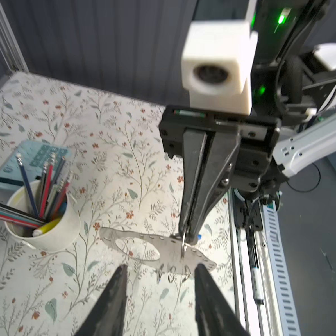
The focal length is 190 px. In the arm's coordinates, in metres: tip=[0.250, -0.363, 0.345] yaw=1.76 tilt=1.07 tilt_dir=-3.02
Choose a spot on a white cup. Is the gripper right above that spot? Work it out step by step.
White cup: pixel (59, 235)
Going straight down, the gripper lands at: (136, 298)
Gap right in the image ≈ -0.139 m
Gap up in the image ≈ 0.085 m
Image right, in the arm's axes = (cos(yaw), sin(yaw)) = (cos(1.76), sin(1.76)) = (-0.188, 0.982)
Image up, in the arm's axes = (-sin(yaw), cos(yaw)) = (-0.982, -0.188)
Move = gap right × image right + gap up × image up = -0.139 × (-0.188, 0.982) + 0.085 × (-0.982, -0.188) = (-0.057, -0.152) m
Target = tip + move = (0.250, -0.363) + (-0.057, -0.152) = (0.193, -0.515) m
Distance to move = √((-0.057)² + (-0.152)²) = 0.162 m
Lined up (within 0.02 m)? 0.162 ≥ 0.02, so no
